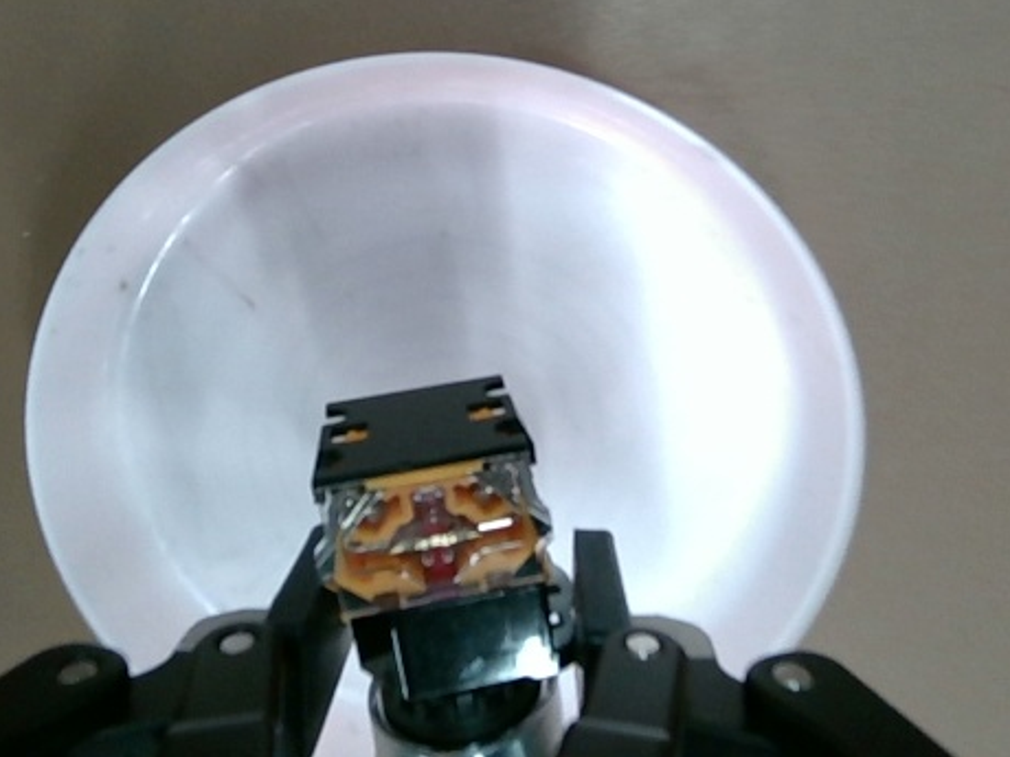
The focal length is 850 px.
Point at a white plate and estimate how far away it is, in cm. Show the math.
Location: (389, 222)
Endpoints: (32, 361), (853, 364)
Span in pixels = √((853 − 32)² + (364 − 361)²) = 821 px
Physical span ≈ 18.0 cm
Distance from the camera = focal length × physical span / span in pixels = 850 × 18.0 / 821 = 18.6 cm
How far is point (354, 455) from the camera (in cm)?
12.7
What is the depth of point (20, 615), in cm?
21.8
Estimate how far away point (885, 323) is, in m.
0.201
